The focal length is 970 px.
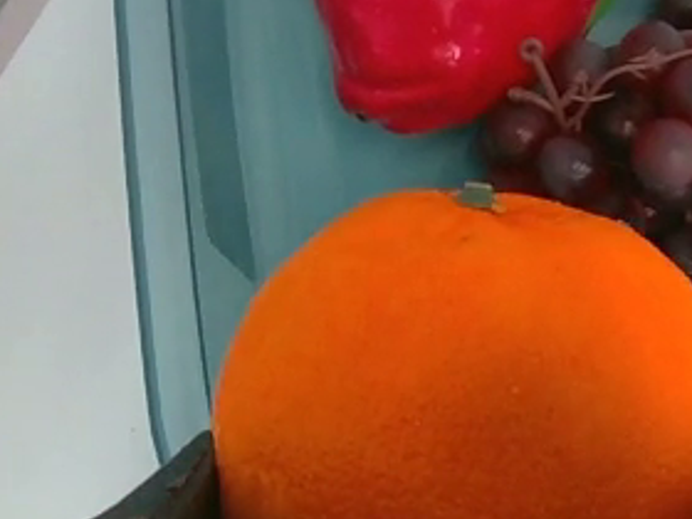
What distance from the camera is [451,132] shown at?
0.316 metres

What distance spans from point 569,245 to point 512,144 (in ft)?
0.556

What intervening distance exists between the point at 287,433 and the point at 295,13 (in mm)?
248

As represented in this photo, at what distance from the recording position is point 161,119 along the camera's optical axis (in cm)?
25.6

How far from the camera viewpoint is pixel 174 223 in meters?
0.247

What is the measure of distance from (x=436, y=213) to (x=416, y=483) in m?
0.035

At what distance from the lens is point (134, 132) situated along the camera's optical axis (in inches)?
9.92

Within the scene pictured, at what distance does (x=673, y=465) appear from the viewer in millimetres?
109

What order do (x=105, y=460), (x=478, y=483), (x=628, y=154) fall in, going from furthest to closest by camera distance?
1. (x=105, y=460)
2. (x=628, y=154)
3. (x=478, y=483)

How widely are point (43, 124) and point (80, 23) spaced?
0.040 meters

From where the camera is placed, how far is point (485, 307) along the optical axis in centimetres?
11.2

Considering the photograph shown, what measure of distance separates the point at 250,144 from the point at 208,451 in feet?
0.644

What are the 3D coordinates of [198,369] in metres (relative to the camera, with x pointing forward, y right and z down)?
(0.234, -0.034, 0.026)

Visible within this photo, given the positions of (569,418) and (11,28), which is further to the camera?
(11,28)

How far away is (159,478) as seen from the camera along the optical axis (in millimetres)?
121

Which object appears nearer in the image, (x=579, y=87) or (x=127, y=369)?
(x=579, y=87)

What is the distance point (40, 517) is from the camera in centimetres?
29.6

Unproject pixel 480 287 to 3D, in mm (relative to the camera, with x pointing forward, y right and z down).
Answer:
(113, 16, 3)

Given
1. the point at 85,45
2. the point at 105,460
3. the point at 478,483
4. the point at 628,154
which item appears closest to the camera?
the point at 478,483

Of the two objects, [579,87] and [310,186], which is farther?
[310,186]

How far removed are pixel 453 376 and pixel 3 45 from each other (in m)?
0.298

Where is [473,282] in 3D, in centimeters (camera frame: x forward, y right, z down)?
(11.4, 1.5, 0.3)

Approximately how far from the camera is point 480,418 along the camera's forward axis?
10.8 cm
